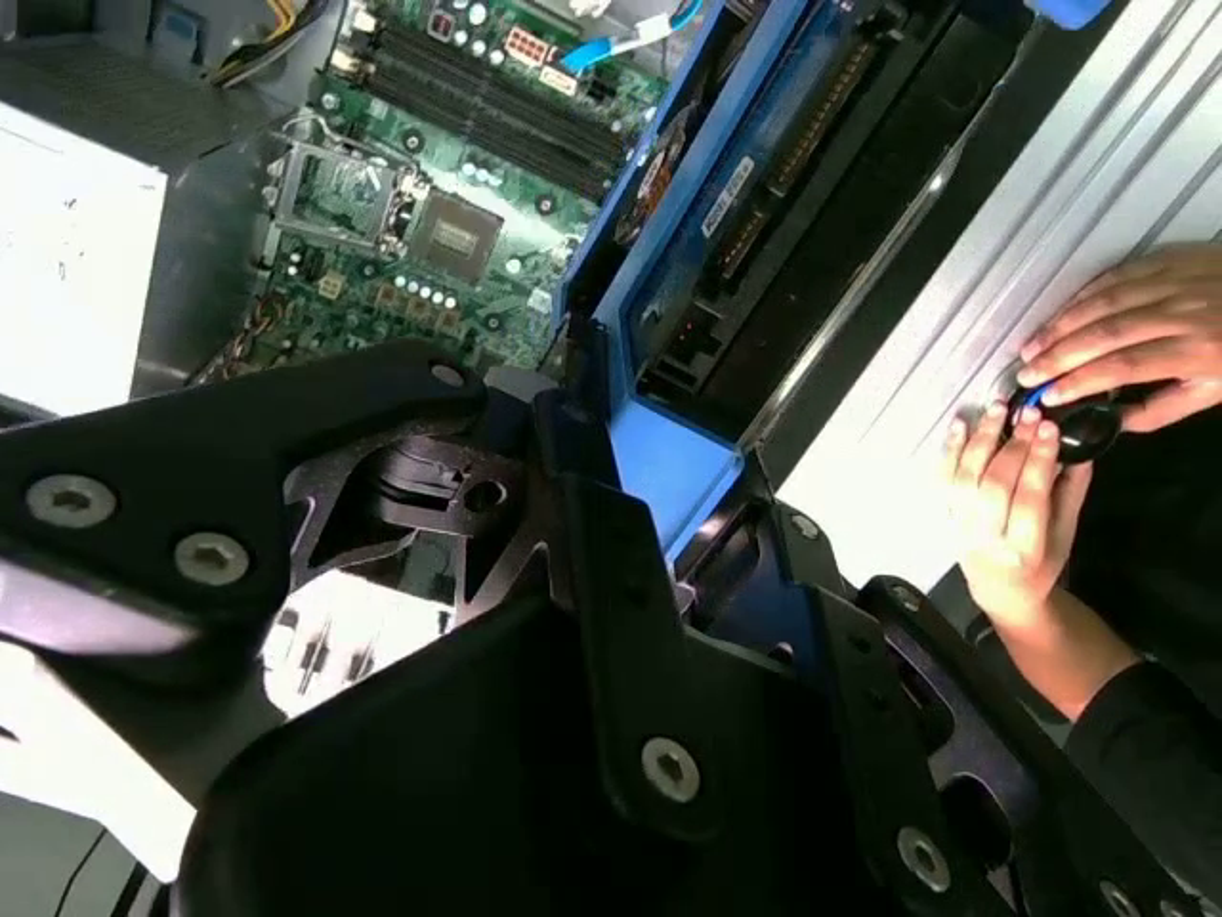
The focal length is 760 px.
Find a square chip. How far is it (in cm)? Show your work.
Pixel: (455, 237)
Edges: (419, 221), (491, 252)
Size in the image = √((491 − 419)² + (252 − 221)²) = 78 px
True size ≈ 4.1 cm
Distance from the camera = focal length × true size ÷ size in the image = 760 × 4.1 ÷ 78 = 39.9 cm
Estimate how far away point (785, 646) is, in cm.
10.1
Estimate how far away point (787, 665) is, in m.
0.097
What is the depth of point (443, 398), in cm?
10.1
